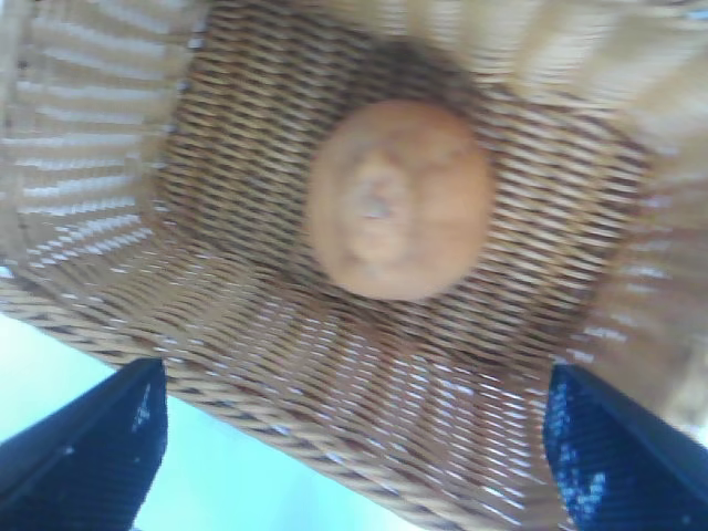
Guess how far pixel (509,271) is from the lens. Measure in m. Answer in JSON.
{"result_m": 0.26}
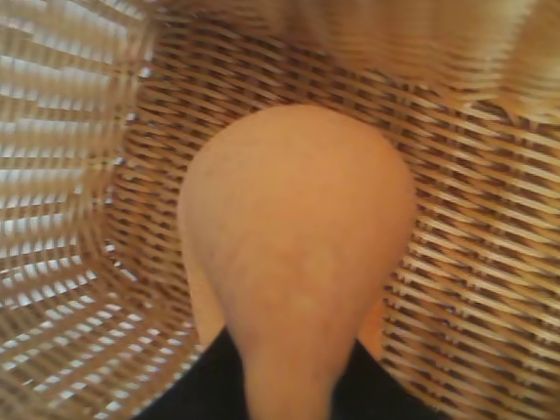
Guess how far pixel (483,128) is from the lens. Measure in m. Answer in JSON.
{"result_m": 0.18}
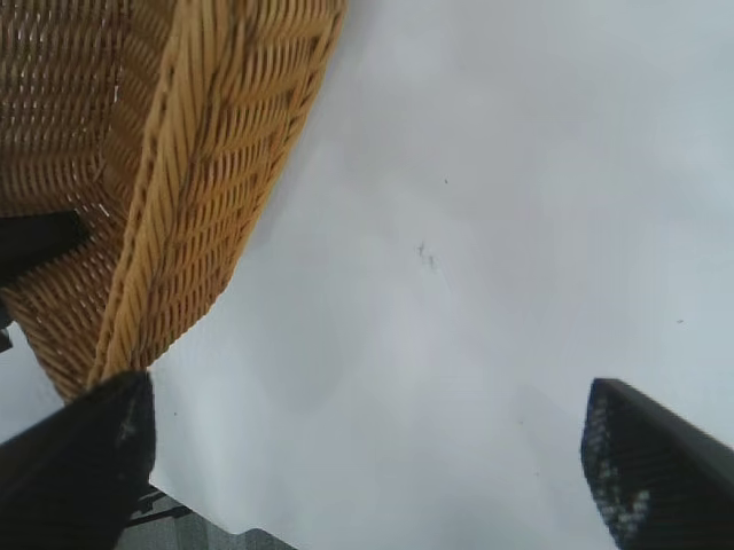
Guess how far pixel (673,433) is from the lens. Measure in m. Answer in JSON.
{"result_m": 0.09}
